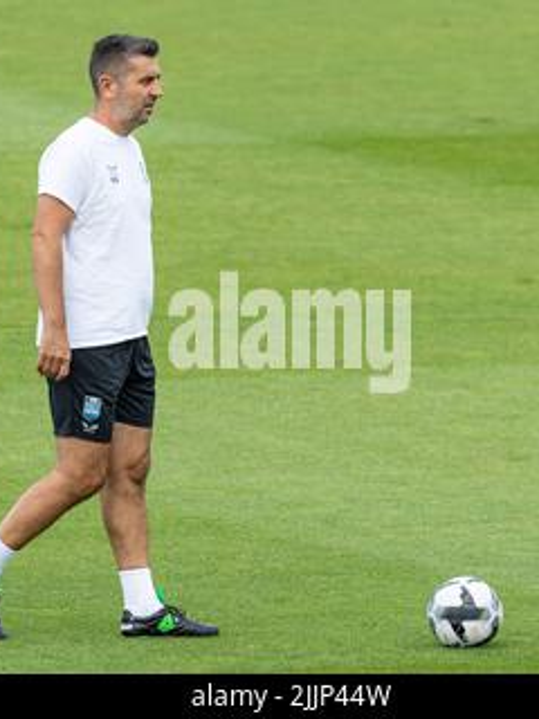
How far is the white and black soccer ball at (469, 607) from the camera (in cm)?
1150.0
